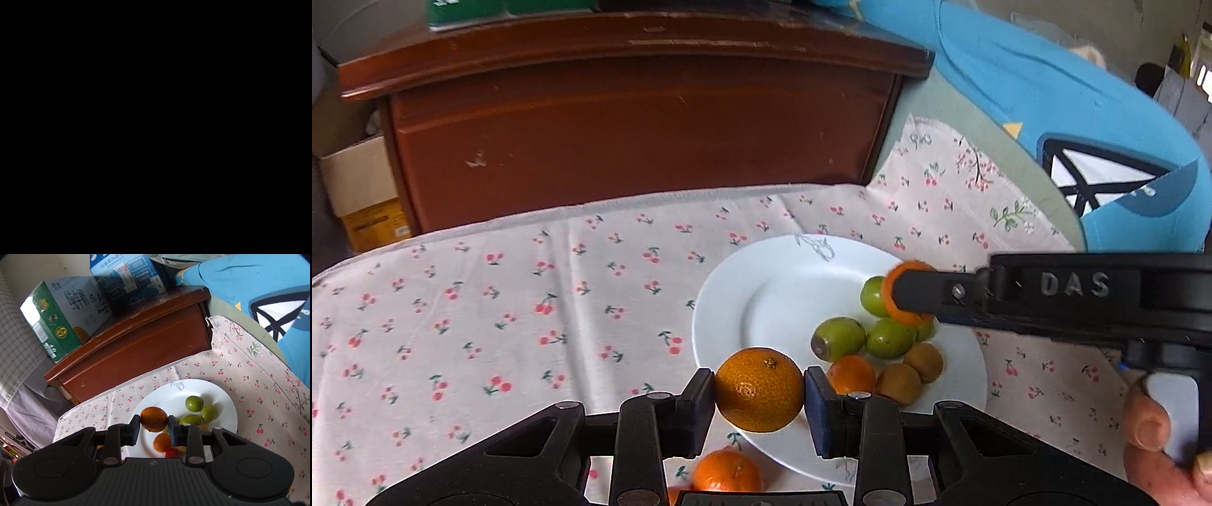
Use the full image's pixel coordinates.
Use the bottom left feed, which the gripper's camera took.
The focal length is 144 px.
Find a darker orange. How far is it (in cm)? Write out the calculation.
Location: (153, 417)
Endpoints: (153, 406), (153, 431)
Size in pixels = 431 - 406 = 25 px
Real size ≈ 2.6 cm
Distance from the camera = focal length * real size / size in pixels = 144 * 2.6 / 25 = 15.0 cm
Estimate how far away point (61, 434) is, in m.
0.379
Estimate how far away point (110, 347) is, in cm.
32.5
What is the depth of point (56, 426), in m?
0.526
